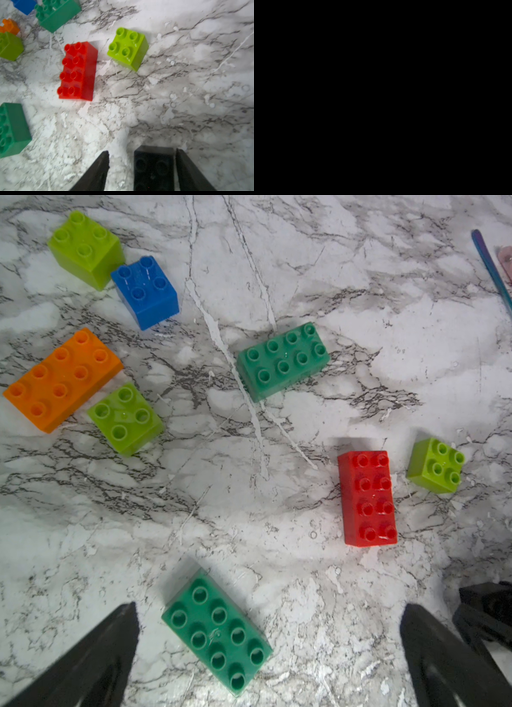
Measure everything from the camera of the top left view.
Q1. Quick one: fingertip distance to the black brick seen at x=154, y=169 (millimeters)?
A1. 15

